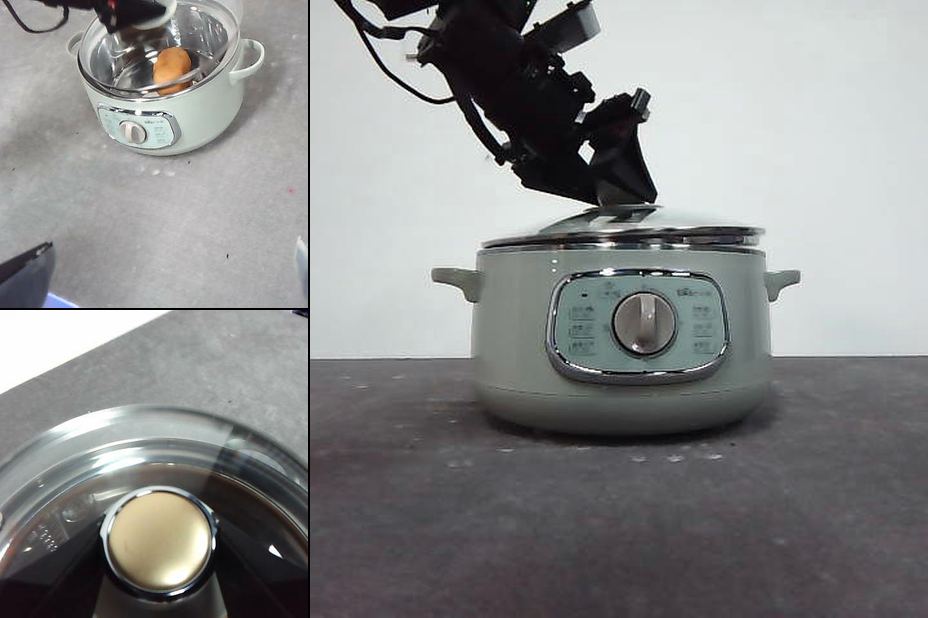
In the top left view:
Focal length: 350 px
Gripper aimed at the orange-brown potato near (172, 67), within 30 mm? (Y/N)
N
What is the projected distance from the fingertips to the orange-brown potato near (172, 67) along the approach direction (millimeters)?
433
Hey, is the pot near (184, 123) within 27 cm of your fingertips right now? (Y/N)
N
